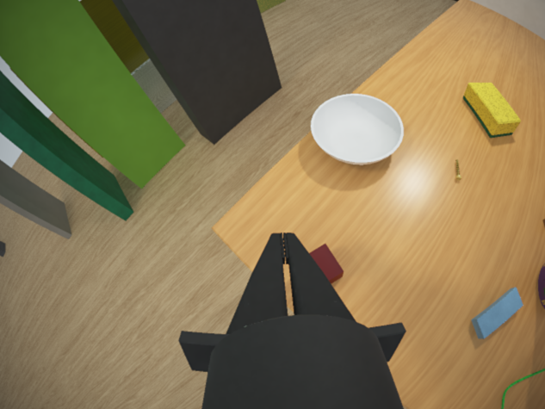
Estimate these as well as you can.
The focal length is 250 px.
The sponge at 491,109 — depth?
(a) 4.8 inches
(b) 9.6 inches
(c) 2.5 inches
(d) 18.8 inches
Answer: b
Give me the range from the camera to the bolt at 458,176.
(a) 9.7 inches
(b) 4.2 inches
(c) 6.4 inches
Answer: a
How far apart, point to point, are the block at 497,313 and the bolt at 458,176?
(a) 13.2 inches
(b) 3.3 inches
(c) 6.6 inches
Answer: c
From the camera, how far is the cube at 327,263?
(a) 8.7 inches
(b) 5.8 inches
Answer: a
